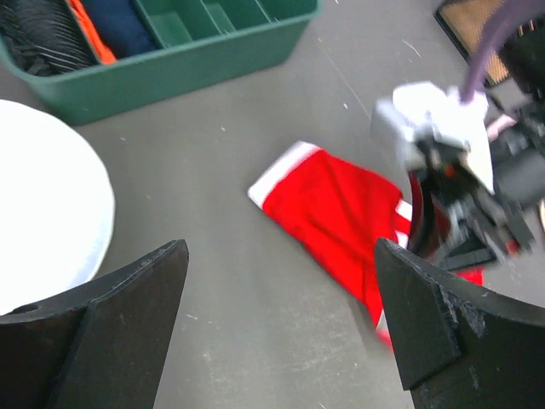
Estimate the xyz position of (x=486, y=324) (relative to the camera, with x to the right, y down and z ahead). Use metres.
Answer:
(0.043, 0.024, 0.067)

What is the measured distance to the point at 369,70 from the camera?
0.47 meters

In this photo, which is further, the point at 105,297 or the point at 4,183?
the point at 4,183

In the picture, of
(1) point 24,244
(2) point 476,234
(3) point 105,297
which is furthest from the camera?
(1) point 24,244

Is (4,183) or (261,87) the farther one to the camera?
(261,87)

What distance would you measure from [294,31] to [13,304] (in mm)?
368

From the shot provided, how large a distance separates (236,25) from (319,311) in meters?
0.36

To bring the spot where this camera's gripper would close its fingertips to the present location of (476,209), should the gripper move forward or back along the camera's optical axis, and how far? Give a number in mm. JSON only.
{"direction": "forward", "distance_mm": 60}

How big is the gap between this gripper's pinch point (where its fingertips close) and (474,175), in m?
0.14

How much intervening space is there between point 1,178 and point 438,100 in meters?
0.35

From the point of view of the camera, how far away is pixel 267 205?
0.35 metres

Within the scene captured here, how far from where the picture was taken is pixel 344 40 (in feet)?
1.56

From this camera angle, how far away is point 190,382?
28.9 centimetres

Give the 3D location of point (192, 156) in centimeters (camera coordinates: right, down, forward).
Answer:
(-9.1, -5.2, 35.5)

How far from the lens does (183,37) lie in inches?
15.61

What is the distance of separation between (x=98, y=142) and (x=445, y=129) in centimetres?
31.1

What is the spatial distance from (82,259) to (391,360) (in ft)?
1.02

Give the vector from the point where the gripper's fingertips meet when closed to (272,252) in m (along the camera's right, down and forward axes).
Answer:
(-0.005, 0.030, 0.198)

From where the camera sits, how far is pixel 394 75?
48.2 cm

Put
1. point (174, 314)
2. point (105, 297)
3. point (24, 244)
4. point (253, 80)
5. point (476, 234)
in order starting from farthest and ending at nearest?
point (253, 80), point (24, 244), point (476, 234), point (174, 314), point (105, 297)

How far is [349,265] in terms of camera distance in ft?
1.17

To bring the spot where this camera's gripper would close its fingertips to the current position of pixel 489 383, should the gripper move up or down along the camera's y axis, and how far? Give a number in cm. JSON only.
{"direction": "down", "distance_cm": 1.7}

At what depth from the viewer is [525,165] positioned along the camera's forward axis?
213 mm

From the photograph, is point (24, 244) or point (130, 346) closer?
point (130, 346)

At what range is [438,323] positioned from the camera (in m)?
0.09

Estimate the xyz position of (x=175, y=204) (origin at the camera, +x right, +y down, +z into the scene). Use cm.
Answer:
(-10.1, 0.0, 33.4)

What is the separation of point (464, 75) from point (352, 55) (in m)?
0.20
